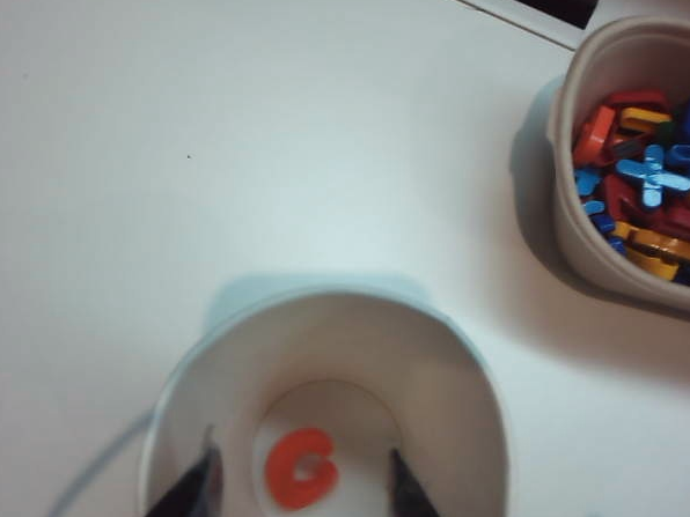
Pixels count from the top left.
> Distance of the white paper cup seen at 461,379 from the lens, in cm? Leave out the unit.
11.8
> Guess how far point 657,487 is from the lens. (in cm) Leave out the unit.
18.4
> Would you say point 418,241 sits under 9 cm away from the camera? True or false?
false
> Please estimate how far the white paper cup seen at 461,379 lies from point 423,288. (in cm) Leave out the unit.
8.9
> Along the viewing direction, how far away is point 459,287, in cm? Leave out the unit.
20.6
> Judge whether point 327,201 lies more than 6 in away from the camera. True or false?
true
